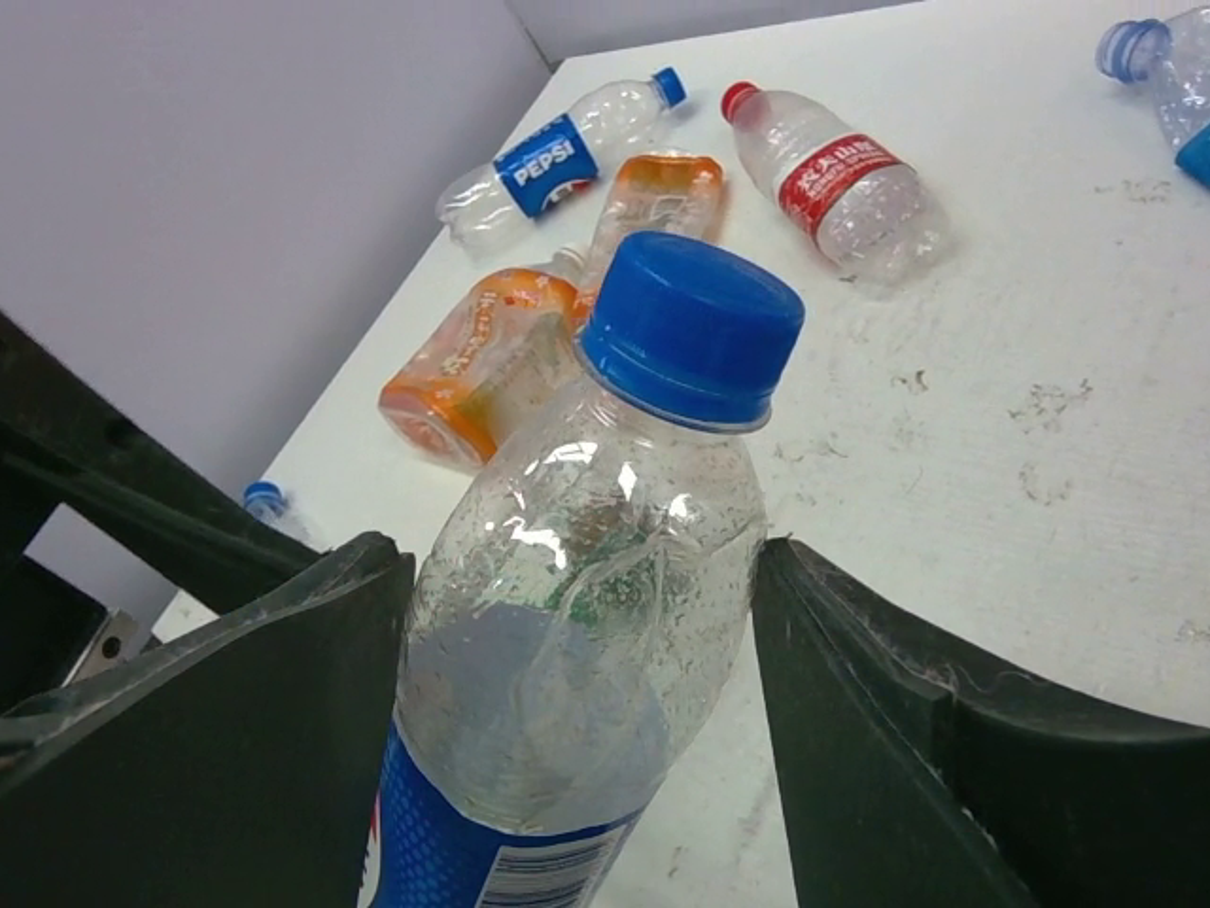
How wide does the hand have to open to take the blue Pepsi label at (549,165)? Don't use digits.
Three inches.

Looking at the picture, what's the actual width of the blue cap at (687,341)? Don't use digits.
One inch.

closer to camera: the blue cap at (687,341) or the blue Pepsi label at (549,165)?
The blue cap.

